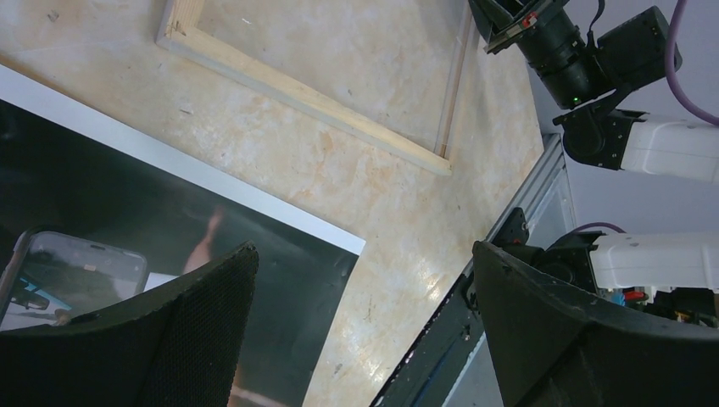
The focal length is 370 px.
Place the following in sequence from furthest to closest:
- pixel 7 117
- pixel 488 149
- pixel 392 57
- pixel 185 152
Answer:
pixel 488 149 → pixel 392 57 → pixel 185 152 → pixel 7 117

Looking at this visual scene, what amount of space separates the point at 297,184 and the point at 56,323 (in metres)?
0.189

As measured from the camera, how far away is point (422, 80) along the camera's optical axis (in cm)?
43.3

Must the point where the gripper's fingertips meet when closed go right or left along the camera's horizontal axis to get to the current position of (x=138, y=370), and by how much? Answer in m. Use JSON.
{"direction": "left", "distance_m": 0.043}

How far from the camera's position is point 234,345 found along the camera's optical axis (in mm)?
120

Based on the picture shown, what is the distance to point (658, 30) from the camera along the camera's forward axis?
0.353 m

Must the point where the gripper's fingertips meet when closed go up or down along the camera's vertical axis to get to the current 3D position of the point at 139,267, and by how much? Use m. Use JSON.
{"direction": "down", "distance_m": 0.024}

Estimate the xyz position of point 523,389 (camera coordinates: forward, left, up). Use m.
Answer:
(0.103, -0.045, -0.053)

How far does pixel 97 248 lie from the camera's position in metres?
0.228

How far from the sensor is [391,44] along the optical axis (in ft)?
1.289

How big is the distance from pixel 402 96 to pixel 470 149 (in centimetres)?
15.5

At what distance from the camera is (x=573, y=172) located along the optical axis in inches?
29.86

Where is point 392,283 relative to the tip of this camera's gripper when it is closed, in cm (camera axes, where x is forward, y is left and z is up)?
(27.7, -3.2, -7.4)

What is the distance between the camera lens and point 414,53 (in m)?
0.418

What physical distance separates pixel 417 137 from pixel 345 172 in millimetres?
119

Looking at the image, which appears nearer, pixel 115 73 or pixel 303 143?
pixel 115 73

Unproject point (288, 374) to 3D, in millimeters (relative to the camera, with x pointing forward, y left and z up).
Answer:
(333, 70, -156)

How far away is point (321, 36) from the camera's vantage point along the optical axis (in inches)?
13.08

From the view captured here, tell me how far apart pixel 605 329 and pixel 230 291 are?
0.329 ft

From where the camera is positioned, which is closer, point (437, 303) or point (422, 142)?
point (422, 142)

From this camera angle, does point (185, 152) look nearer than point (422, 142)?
Yes

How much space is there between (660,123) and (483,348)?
389mm

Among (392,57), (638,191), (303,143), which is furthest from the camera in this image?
(638,191)

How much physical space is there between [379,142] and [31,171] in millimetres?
275

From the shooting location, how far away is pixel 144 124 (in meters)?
0.243

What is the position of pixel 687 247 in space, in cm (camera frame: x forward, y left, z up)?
(38.9, -34.6, -4.7)

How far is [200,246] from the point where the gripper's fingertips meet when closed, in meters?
0.173
